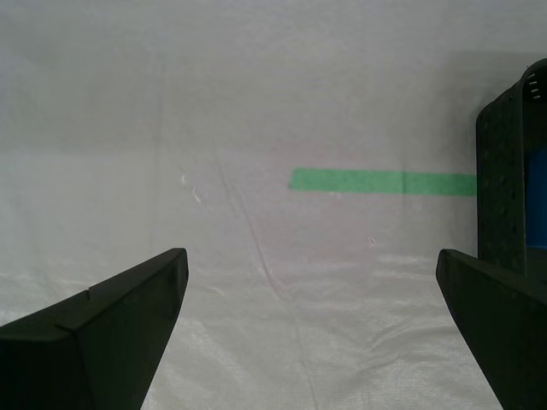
Kindly provide the distance between the point at column 66, row 294 and the point at column 151, row 372. Answer in inches. A rough figure will do. 9
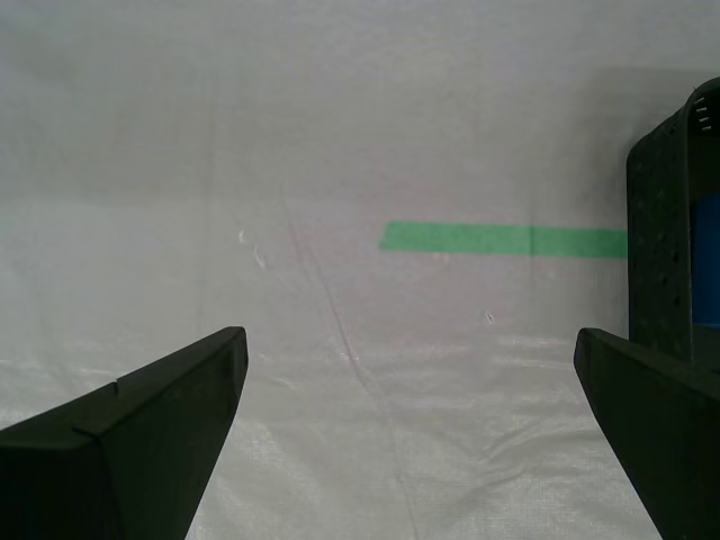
Kindly provide the distance between the point at column 86, row 372 and the point at column 687, row 63. Answer in inches. A rough figure will do. 17
